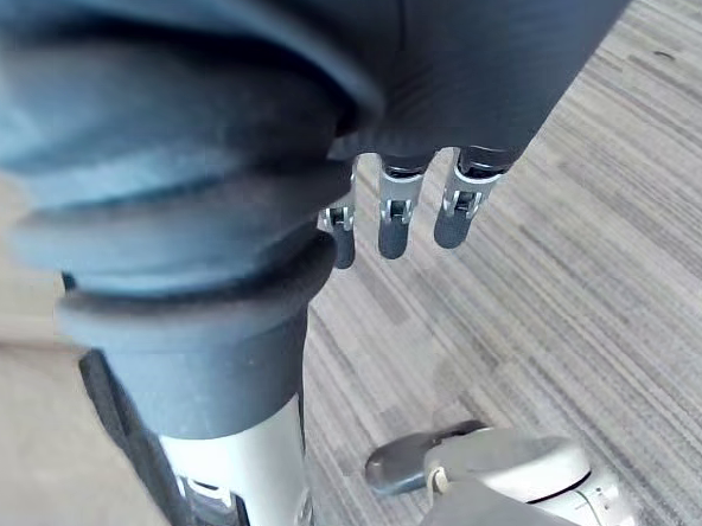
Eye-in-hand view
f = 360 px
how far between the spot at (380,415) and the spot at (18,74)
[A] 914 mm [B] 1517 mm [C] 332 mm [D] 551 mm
[D] 551 mm
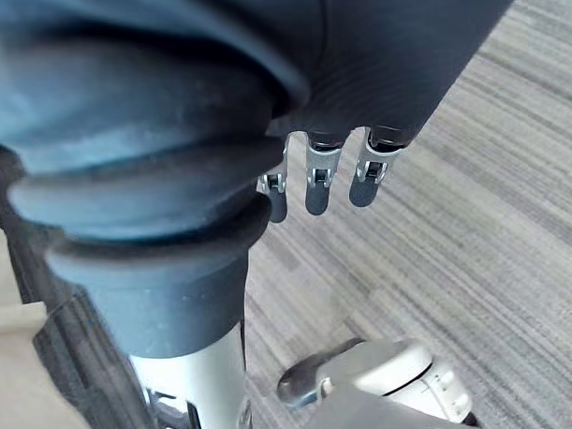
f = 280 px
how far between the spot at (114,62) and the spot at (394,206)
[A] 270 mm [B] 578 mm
[B] 578 mm
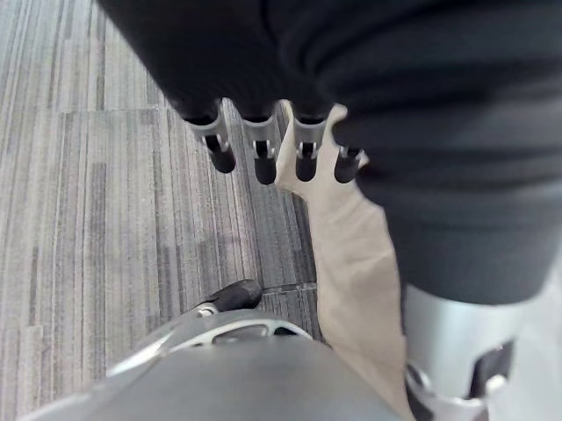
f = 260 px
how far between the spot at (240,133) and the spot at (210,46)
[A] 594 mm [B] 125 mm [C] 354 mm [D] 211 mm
[A] 594 mm
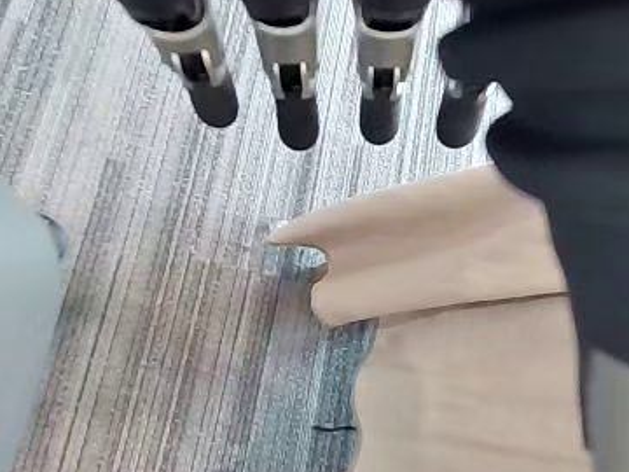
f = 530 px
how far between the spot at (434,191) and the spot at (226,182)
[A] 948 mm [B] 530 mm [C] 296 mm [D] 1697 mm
[C] 296 mm
